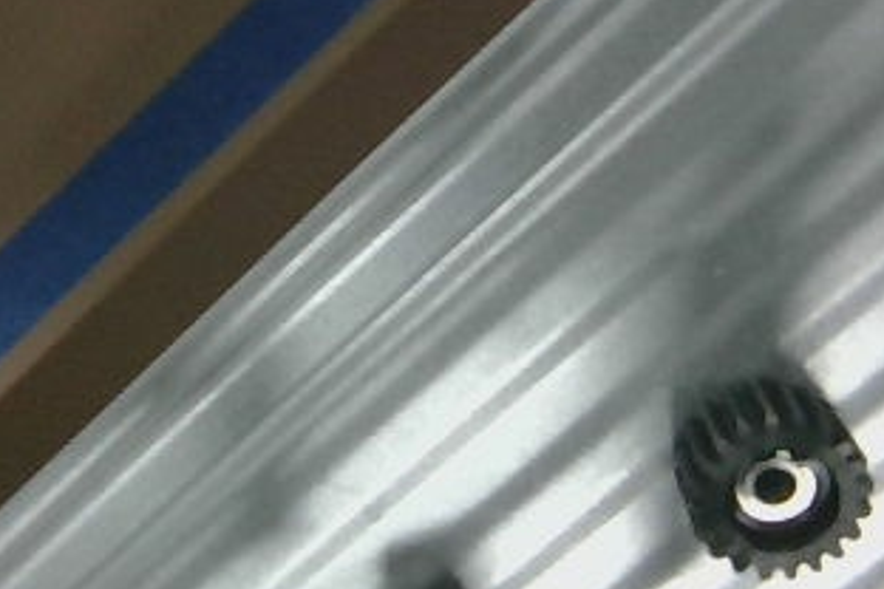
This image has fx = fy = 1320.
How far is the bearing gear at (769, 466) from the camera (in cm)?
15.3
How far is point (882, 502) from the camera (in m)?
0.165
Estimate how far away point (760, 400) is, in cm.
15.6
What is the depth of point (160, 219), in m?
0.163
